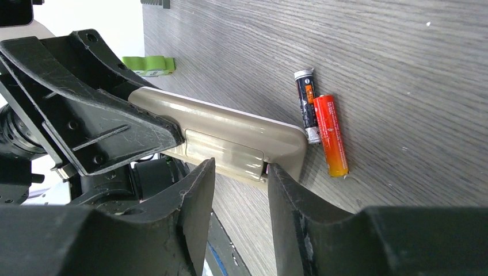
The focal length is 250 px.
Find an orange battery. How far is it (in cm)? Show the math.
Pixel: (327, 121)
Edge pixels: (322, 95), (340, 176)
Apparent size = √((340 - 322)² + (176 - 95)²) = 83 px
Physical size ≈ 4.3 cm
Distance = focal length × physical size / apparent size = 250 × 4.3 / 83 = 13.0 cm
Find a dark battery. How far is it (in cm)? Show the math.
Pixel: (304, 77)
Edge pixels: (302, 70), (312, 143)
Apparent size = √((312 - 302)² + (143 - 70)²) = 74 px
Physical size ≈ 4.2 cm
Distance = focal length × physical size / apparent size = 250 × 4.2 / 74 = 14.2 cm
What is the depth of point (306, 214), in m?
0.072
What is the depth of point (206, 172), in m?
0.122
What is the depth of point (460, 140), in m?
0.089
